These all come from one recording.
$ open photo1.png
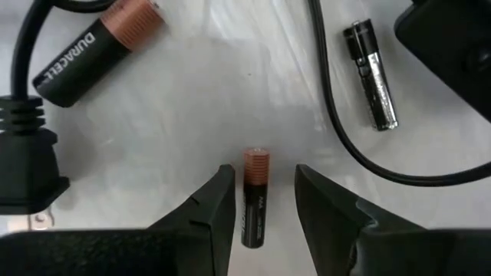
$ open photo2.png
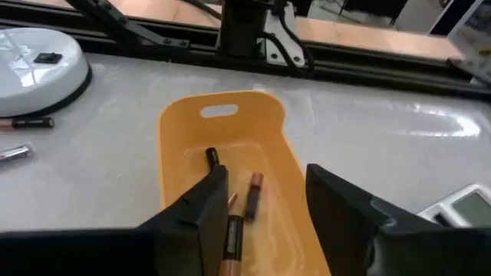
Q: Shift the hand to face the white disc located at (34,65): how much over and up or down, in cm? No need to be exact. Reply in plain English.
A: You'd go 22 centimeters left and 4 centimeters up.
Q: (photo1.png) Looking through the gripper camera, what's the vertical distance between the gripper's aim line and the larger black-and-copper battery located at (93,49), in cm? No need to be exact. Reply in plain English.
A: Looks like 5 centimeters up.
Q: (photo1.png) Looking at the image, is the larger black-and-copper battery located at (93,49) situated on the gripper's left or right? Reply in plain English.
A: I'd say left.
